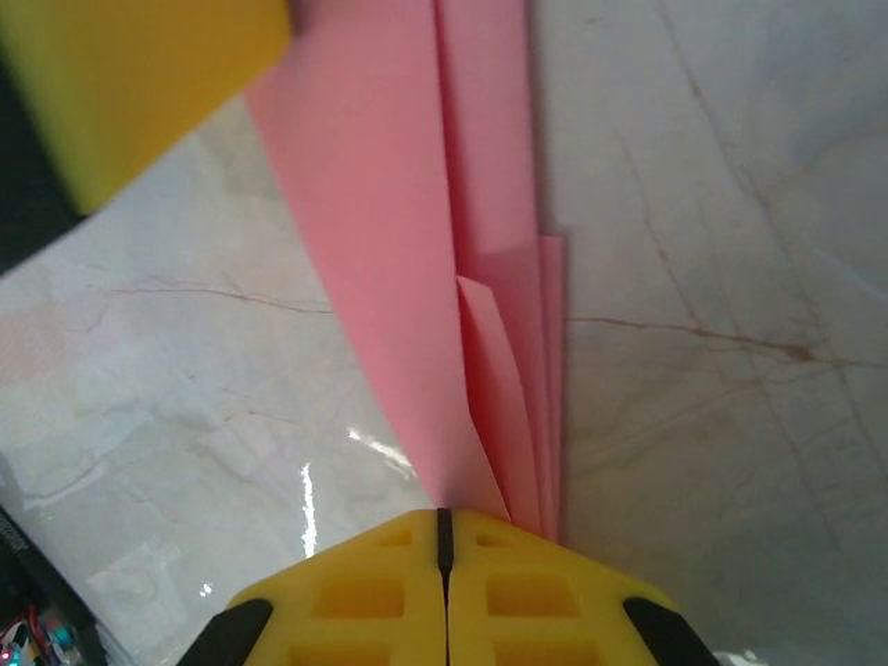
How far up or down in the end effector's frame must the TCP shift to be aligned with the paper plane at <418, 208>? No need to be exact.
It's 2 inches up in the gripper's frame.
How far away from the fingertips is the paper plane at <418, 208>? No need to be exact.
Distance is 2 inches.
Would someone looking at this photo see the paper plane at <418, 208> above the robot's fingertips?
Yes.
